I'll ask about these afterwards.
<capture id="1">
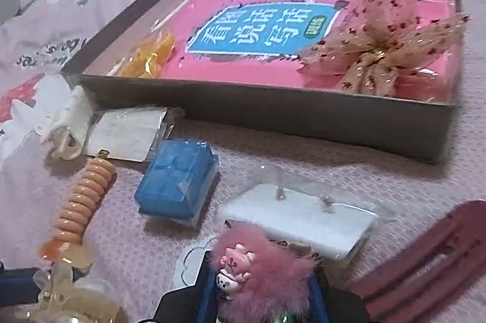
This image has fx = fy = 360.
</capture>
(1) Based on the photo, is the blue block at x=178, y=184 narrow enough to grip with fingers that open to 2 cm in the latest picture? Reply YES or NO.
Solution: NO.
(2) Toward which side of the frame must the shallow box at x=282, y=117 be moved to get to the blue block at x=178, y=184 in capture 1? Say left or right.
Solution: Left.
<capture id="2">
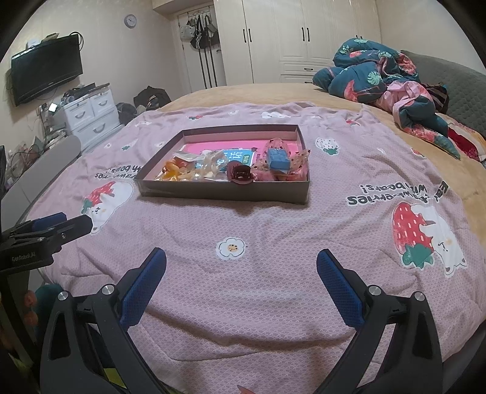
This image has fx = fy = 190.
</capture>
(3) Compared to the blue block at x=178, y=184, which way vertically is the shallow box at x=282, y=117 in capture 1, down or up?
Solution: Up.
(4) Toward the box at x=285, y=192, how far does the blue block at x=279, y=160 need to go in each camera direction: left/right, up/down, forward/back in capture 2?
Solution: 0.7 cm right, 4.6 cm down, 0.8 cm back.
